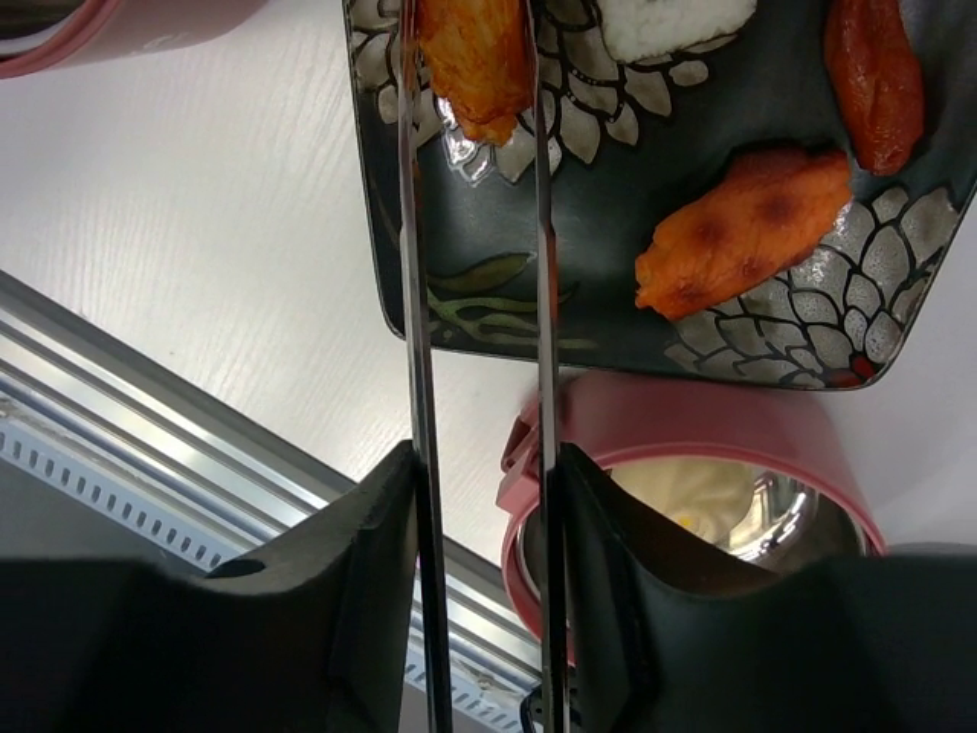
[request] What's the z-distance of the black flower-patterned square plate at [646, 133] from the camera (cm)? Roughly is fine.
[reply] About 20 cm
[request] What is the lateral distance, with direction, from the gripper tips to the black flower-patterned square plate (cm)? Roughly is fine.
[reply] 5 cm right
